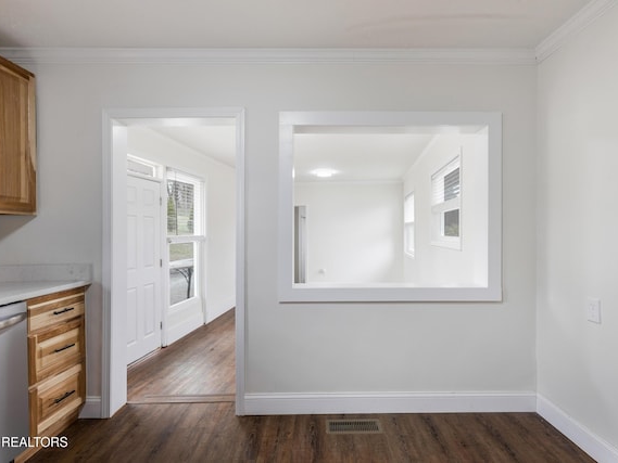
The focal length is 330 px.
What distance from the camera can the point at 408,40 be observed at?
6.99ft

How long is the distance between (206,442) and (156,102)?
7.33ft

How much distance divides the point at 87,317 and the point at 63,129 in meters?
1.31

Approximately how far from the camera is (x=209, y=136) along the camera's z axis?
378cm

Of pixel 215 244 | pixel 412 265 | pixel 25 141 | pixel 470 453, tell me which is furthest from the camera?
pixel 412 265

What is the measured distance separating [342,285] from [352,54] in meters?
1.60

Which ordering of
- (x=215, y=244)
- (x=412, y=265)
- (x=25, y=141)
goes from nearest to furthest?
(x=25, y=141), (x=215, y=244), (x=412, y=265)

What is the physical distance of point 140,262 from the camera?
11.4ft

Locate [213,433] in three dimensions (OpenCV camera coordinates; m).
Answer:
(-0.60, 1.27, 2.12)

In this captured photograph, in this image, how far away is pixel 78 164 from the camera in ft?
7.71

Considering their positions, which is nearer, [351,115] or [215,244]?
[351,115]

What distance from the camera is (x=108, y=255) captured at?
2338 millimetres

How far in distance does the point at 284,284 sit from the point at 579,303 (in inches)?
71.2

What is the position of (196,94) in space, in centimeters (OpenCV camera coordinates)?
(-78, -95, 233)

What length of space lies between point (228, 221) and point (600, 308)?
4948mm

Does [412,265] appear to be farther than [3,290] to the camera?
Yes

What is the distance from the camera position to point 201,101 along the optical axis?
2.32m

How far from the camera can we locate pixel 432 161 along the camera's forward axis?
432 centimetres

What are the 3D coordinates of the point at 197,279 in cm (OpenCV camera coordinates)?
(-158, 68, 476)

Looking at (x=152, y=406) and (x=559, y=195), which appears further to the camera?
(x=152, y=406)

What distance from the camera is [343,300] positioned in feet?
7.61

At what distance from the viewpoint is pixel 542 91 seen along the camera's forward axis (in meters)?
2.21

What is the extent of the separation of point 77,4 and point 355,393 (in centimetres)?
288
